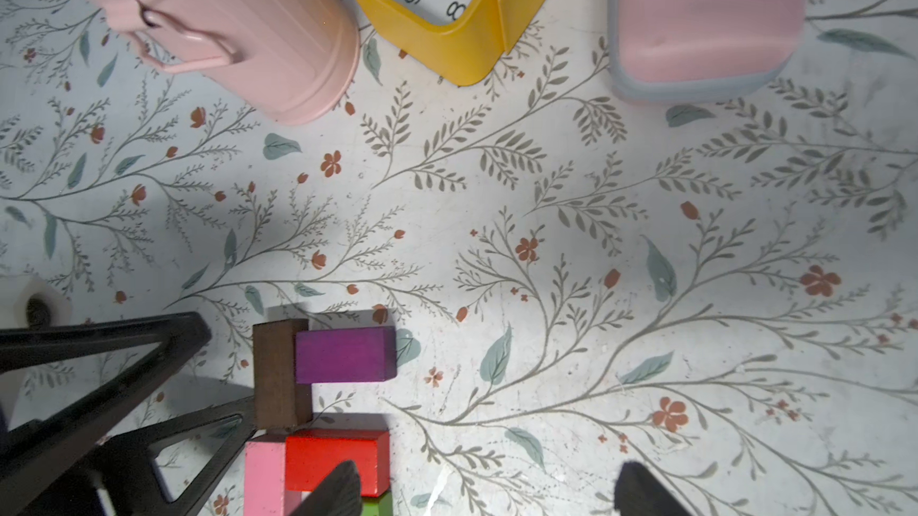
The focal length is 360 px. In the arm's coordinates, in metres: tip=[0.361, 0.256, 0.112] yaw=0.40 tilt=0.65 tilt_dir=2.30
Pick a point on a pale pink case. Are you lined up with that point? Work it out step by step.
Pale pink case: pixel (705, 27)
Going straight down, the gripper lands at: (539, 409)
Error right in the image ≈ 0.078 m
Error up in the image ≈ 0.158 m
Image right, in the arm's axes = (cos(yaw), sin(yaw)) = (cos(0.40), sin(0.40)) = (0.921, 0.389)
Image up, in the arm's axes = (-sin(yaw), cos(yaw)) = (-0.389, 0.921)
Move = error right × image right + error up × image up = 0.078 × (0.921, 0.389) + 0.158 × (-0.389, 0.921) = (0.010, 0.176) m
New position = tip + move = (0.361, 0.256) + (0.010, 0.176) = (0.371, 0.432) m
Length of the move = √(0.010² + 0.176²) = 0.176 m
Lined up (within 0.02 m)? 0.176 ≥ 0.02, so no
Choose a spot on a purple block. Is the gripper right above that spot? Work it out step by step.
Purple block: pixel (337, 354)
Going straight down, the gripper lands at: (539, 409)
Error right in the image ≈ -0.115 m
Error up in the image ≈ 0.025 m
Image right, in the arm's axes = (cos(yaw), sin(yaw)) = (cos(0.40), sin(0.40)) = (0.921, 0.389)
Image up, in the arm's axes = (-sin(yaw), cos(yaw)) = (-0.389, 0.921)
Move = error right × image right + error up × image up = -0.115 × (0.921, 0.389) + 0.025 × (-0.389, 0.921) = (-0.116, -0.022) m
New position = tip + move = (0.361, 0.256) + (-0.116, -0.022) = (0.245, 0.234) m
Length of the move = √((-0.116)² + (-0.022)²) = 0.118 m
Lined up (within 0.02 m)? 0.118 ≥ 0.02, so no
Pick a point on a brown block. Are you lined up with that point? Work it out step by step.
Brown block: pixel (281, 396)
Going straight down, the gripper lands at: (539, 409)
Error right in the image ≈ -0.153 m
Error up in the image ≈ 0.001 m
Image right, in the arm's axes = (cos(yaw), sin(yaw)) = (cos(0.40), sin(0.40)) = (0.921, 0.389)
Image up, in the arm's axes = (-sin(yaw), cos(yaw)) = (-0.389, 0.921)
Move = error right × image right + error up × image up = -0.153 × (0.921, 0.389) + 0.001 × (-0.389, 0.921) = (-0.141, -0.059) m
New position = tip + move = (0.361, 0.256) + (-0.141, -0.059) = (0.220, 0.197) m
Length of the move = √((-0.141)² + (-0.059)²) = 0.153 m
Lined up (within 0.02 m)? 0.153 ≥ 0.02, so no
